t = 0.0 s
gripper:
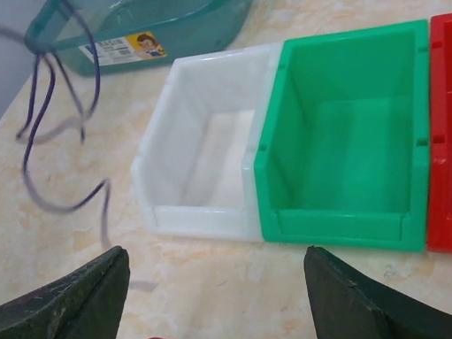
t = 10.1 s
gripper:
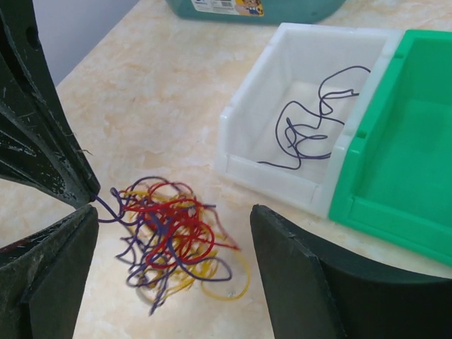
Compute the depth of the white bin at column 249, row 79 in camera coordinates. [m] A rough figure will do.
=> 0.32 m.
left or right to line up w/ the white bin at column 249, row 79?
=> Right.
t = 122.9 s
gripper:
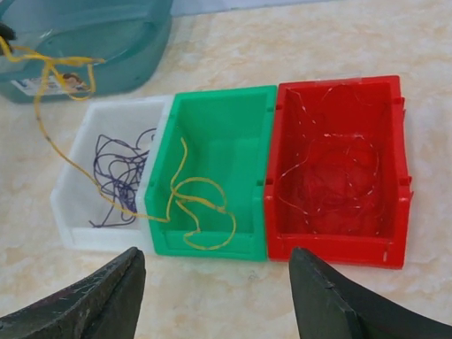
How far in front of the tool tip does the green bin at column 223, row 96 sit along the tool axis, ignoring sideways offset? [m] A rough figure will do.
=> 0.28 m.
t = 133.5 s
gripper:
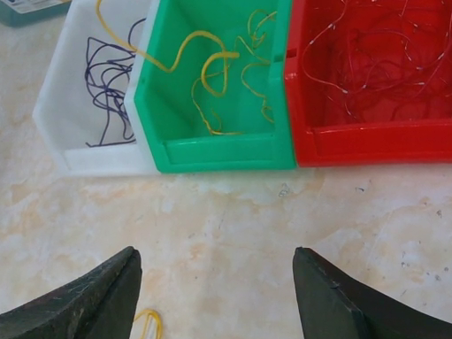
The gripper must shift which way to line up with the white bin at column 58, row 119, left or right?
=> Left.
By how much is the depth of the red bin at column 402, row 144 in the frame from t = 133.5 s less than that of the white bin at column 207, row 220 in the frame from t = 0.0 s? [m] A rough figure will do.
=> 0.10 m.
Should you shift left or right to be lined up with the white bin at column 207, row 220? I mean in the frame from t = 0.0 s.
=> Left.
